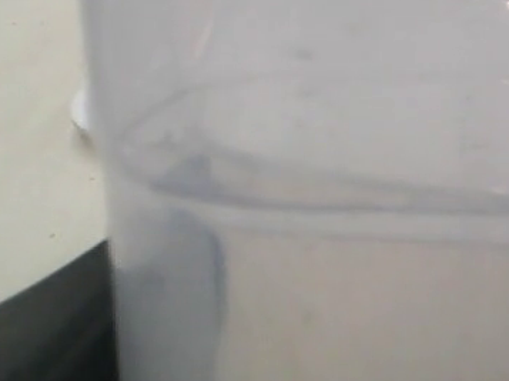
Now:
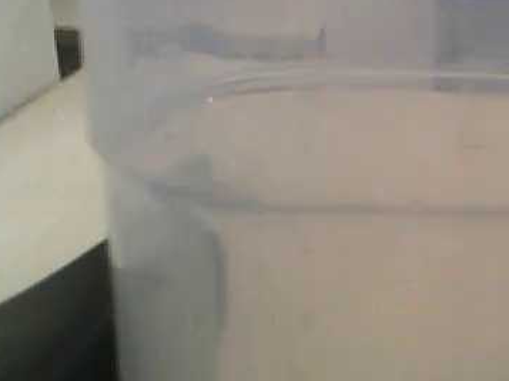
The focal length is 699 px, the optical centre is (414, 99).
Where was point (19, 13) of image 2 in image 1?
out of view
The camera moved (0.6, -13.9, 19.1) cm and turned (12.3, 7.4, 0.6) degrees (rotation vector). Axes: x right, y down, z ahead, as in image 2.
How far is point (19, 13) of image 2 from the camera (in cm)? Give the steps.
Same point in image 1: out of view, so can't triangulate
Depth by eye: about 61.1 cm
